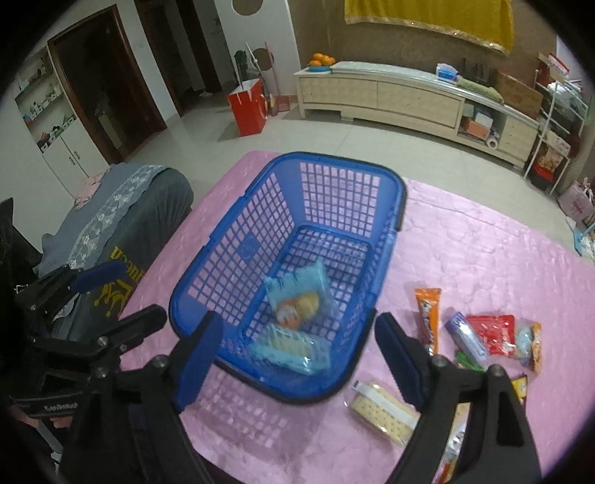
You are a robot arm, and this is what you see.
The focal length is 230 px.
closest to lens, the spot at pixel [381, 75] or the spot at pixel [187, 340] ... The spot at pixel [187, 340].
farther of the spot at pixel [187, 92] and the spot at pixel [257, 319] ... The spot at pixel [187, 92].
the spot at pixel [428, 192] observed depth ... 375 mm.
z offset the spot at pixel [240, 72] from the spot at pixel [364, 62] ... 353 mm.
